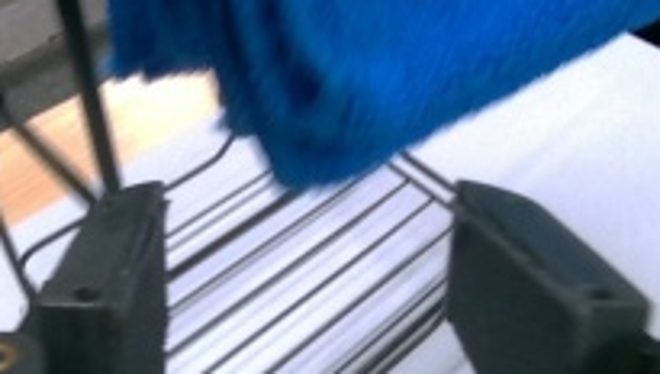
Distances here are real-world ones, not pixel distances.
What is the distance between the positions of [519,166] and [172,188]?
214mm

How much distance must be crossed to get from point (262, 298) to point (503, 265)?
28.1cm

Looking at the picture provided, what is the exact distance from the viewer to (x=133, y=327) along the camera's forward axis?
0.246 feet

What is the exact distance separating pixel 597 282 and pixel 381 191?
34.5 cm

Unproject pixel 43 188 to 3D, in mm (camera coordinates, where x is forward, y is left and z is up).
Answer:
(417, 179, -1)

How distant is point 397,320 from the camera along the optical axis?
0.36m

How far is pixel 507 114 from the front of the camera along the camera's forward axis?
19.12 inches

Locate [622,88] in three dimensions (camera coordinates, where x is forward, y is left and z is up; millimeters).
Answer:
(517, -201, 68)

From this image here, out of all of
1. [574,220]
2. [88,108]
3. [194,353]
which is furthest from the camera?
[574,220]

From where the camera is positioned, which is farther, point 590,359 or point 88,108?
point 88,108

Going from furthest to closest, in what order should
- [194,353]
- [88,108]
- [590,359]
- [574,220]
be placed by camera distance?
[574,220] > [194,353] > [88,108] > [590,359]

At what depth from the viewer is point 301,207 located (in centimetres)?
40.5

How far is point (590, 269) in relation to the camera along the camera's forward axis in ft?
0.27

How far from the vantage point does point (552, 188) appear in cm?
44.0

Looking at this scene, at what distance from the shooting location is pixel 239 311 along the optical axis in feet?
1.16

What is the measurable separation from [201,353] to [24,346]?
27.7 cm

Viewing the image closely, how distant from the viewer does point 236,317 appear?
350 mm

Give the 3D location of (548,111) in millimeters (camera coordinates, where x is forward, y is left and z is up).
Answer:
(493, -144, 51)

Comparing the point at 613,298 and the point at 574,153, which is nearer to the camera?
the point at 613,298

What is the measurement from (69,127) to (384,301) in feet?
0.81

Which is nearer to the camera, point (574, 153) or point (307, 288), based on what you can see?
point (307, 288)

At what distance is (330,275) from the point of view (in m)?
0.38

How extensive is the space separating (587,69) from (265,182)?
0.26m
